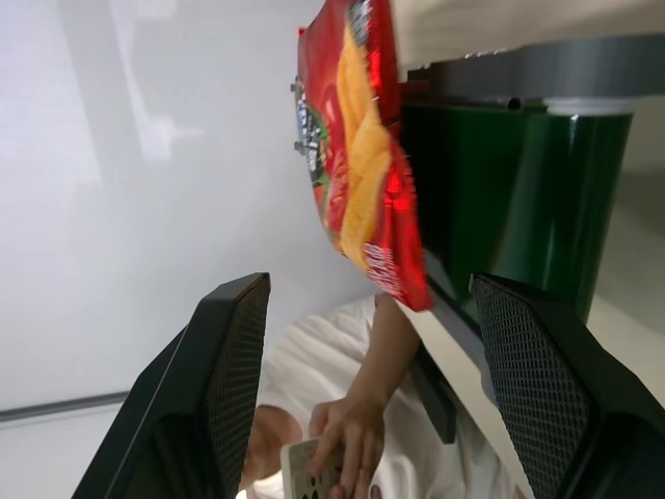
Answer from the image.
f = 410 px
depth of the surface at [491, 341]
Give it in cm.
I'd say 9.4 centimeters.
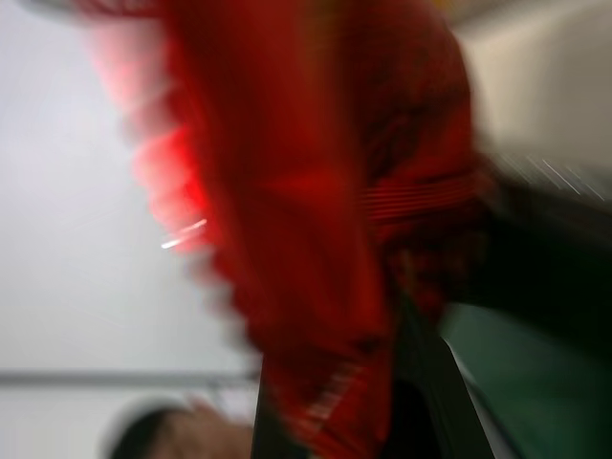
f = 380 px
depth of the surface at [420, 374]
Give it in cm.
I'd say 6.6 centimeters.
